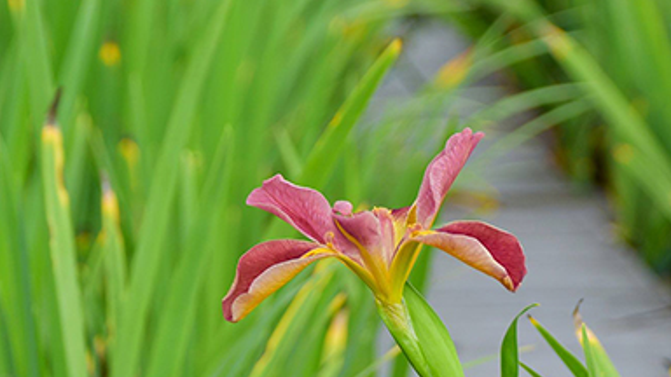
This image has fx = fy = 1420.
what's the real distance the pink iris flower at pixel [369, 238] to the drooping petal at pixel [481, 248]
Roughly is fine.
4 cm

Report the depth value at the drooping petal at pixel [481, 248].
[a] 104 cm [b] 48 cm
b

Am I right that pixel [292, 198] is closer to the camera than pixel [20, 372], or not?
[a] No [b] Yes
b

So how far away from us is the pink iris flower at pixel [369, 238] in this picture?
[a] 50 cm [b] 74 cm [c] 33 cm [d] 22 cm
a

Give me the depth of pixel [261, 274].
[a] 20 cm [b] 50 cm [c] 78 cm [d] 32 cm
b

Quick one: depth of pixel [296, 199]?
[a] 50 cm [b] 234 cm [c] 84 cm [d] 141 cm
a

